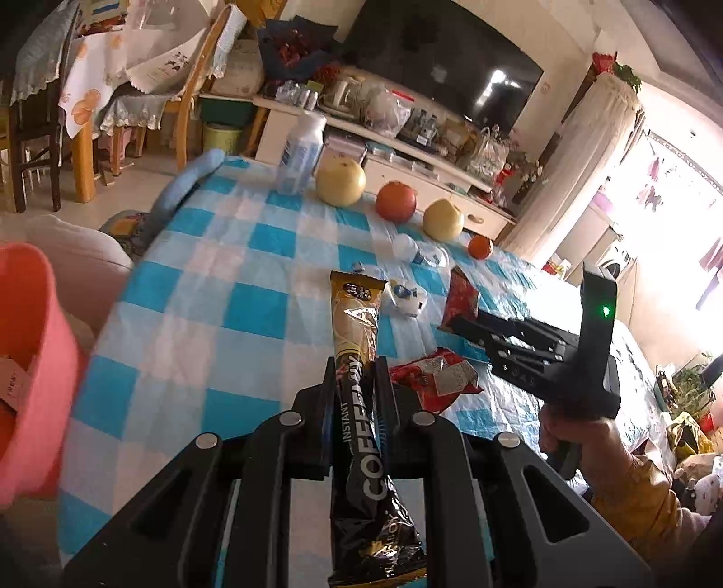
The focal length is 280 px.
Q: Please tell me the depth of the spot at (320, 490) as seen from the camera. Measure in centimeters. No need to be exact. Just the number.
A: 15
Q: Please tell me the depth of the spot at (399, 423) as seen from the camera. Measure in centimeters. No need to be exact. Just the number.
A: 8
Q: Please tell me the depth of the spot at (164, 174) as seen from the camera. Measure in centimeters. No need to be exact. Just the number.
A: 108
Q: Please tell me the depth of the spot at (328, 94) as seen from the camera. Measure in centimeters. No need to be exact. Just the number.
A: 114
Q: Please tell me the depth of the spot at (189, 296) as seen from the camera. Measure in centimeters. No need to be exact. Just the number.
A: 22
Q: Please tell me the depth of the spot at (565, 248) as seen from the camera. Measure in centimeters. No need to be exact. Just the number.
A: 201
